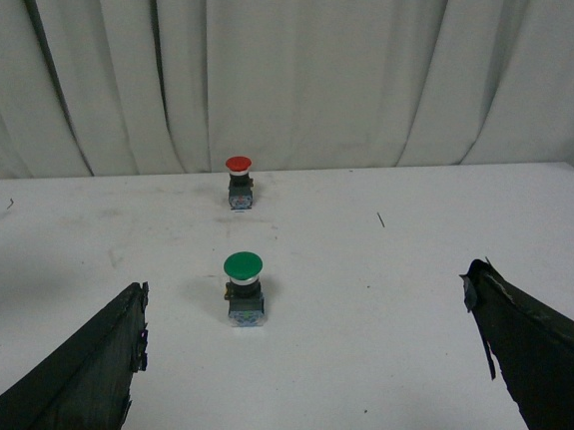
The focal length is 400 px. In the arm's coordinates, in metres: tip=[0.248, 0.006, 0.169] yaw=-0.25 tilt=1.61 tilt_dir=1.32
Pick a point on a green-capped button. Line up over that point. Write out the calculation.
Green-capped button: pixel (243, 265)
Spot straight below the gripper: below the image
Gap right in the image: about -0.030 m
Gap up in the image: about 0.232 m
Image right, in the arm's axes = (cos(yaw), sin(yaw)) = (cos(-0.25), sin(-0.25)) = (0.969, -0.247)
Image up, in the arm's axes = (-sin(yaw), cos(yaw)) = (0.247, 0.969)
Move = gap right * image right + gap up * image up = -0.030 * (0.969, -0.247) + 0.232 * (0.247, 0.969) = (0.028, 0.232) m
Goal = tip + move = (0.248, 0.006) + (0.028, 0.232) = (0.276, 0.238) m
Length of the move = sqrt(0.028^2 + 0.232^2) = 0.234 m
Lined up before moving (within 0.02 m)? 0.234 >= 0.02, so no
